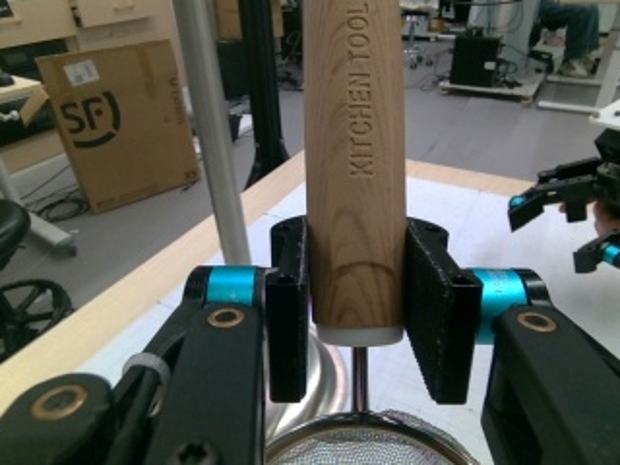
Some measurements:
Q1. Estimate how far pixel (489, 20) lies from pixel (603, 105) in the physical scene. Use m.
A1. 1.05

Q2. please estimate depth for pixel (142, 20)
Use m.
A2. 2.60

Q3. If you stretched a string from pixel (22, 57) straight to pixel (142, 20), how long would it be? Use m.
A3. 0.79

Q4. Distance, pixel (417, 247) to pixel (591, 111)? Use m.
A4. 3.41

Q5. How much farther from the viewer is pixel (165, 148) than pixel (417, 247)? Use m.
A5. 1.83

